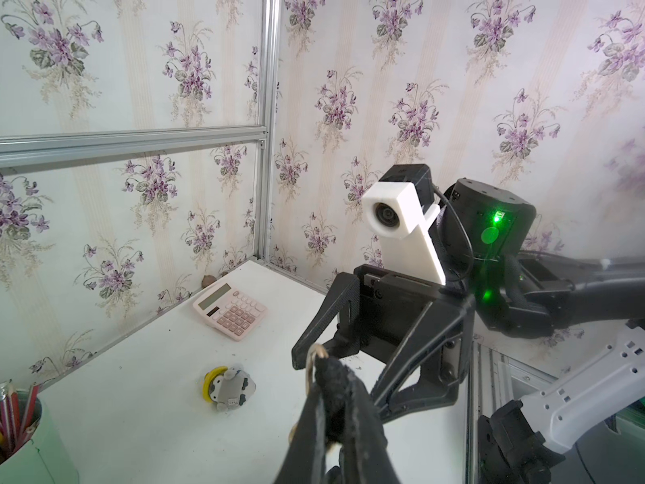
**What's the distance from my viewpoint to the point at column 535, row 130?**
Approx. 21.5 inches

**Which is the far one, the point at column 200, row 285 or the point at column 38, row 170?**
The point at column 200, row 285

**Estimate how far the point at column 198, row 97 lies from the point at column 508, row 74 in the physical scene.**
Approx. 26.7 inches

